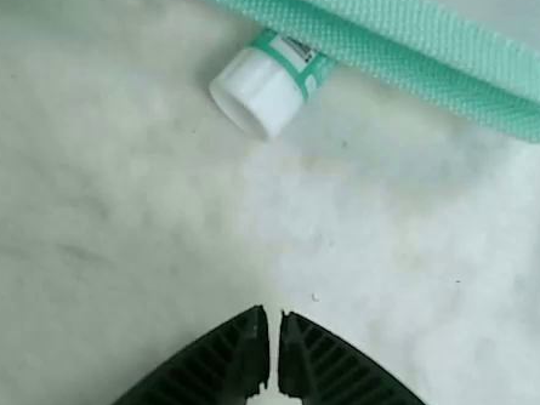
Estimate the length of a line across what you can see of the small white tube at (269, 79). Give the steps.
True span ≈ 2.0 cm
Edge pixels: (237, 53), (302, 107)
Span in pixels = √((302 - 237)² + (107 - 53)²) = 85 px
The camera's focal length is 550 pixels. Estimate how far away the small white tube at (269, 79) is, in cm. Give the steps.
Depth = focal length · true span / span in pixels = 550 · 2.0 / 85 = 12.9 cm
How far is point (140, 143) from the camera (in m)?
0.145
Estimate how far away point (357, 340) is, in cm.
14.8
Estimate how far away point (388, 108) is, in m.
0.153
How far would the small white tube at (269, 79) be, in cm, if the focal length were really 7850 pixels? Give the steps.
Depth = focal length · true span / span in pixels = 7850 · 2.0 / 85 = 184.7 cm
